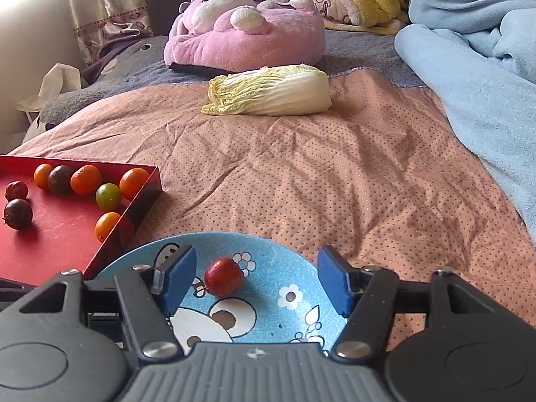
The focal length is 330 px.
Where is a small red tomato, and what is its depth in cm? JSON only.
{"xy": [222, 277], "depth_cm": 24.4}
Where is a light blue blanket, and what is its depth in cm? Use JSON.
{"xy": [516, 68], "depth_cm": 36.0}
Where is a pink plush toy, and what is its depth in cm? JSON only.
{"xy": [222, 30], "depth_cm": 62.1}
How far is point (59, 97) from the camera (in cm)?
90.9
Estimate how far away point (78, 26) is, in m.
1.372
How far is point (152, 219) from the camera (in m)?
0.327
